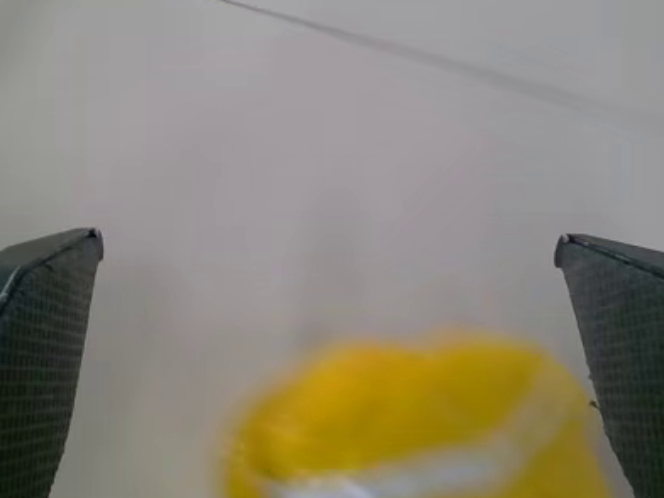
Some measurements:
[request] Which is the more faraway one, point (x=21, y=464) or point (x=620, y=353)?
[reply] point (x=620, y=353)
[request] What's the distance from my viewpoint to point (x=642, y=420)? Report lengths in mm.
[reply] 85
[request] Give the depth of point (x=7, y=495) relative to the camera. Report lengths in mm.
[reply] 66
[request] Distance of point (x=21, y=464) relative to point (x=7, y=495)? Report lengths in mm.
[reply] 4
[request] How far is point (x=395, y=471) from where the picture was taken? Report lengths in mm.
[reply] 127
